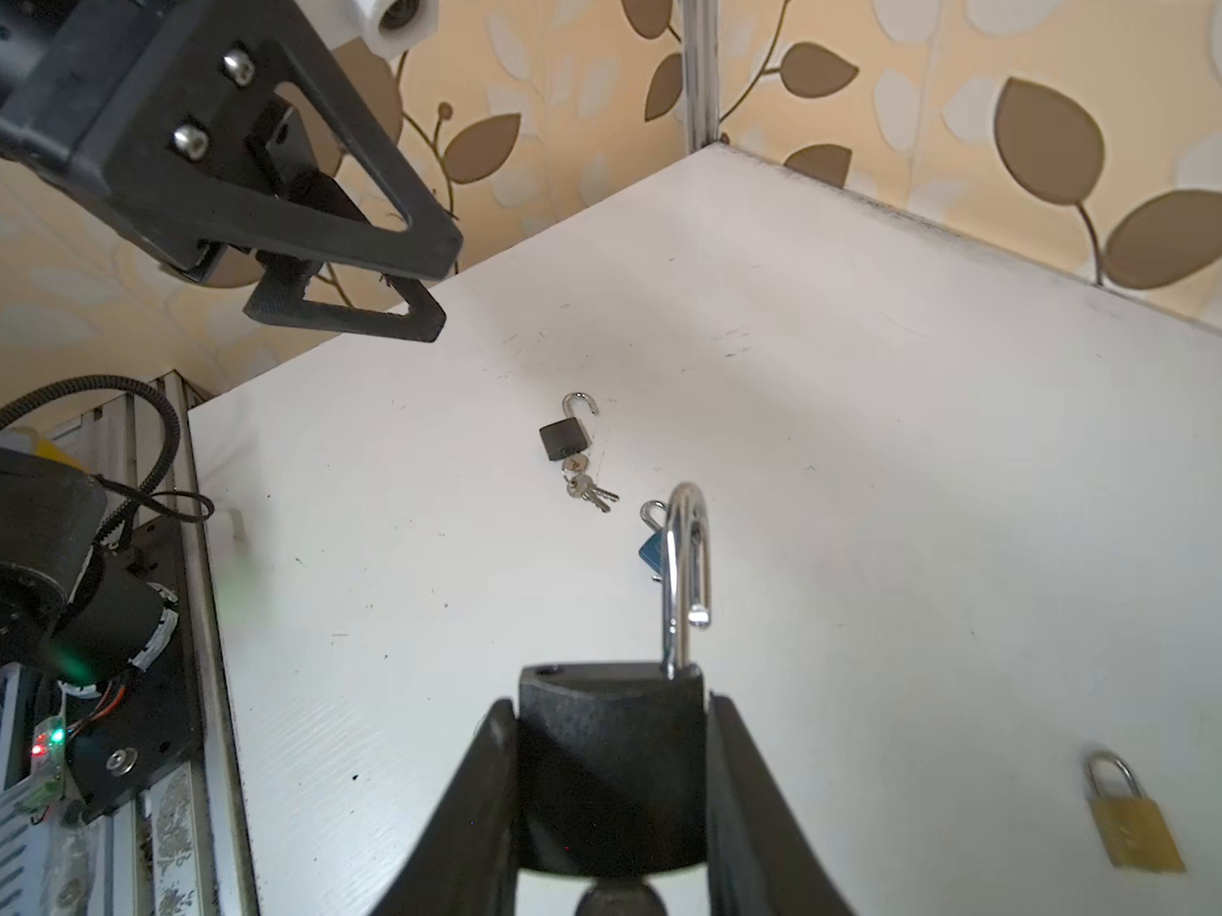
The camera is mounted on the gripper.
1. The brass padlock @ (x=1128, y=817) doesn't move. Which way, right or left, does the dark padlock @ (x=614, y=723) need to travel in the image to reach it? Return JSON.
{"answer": "right"}
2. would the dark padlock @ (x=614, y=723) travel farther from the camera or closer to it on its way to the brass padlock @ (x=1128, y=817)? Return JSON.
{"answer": "farther"}
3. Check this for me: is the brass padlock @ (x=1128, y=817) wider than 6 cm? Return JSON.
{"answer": false}
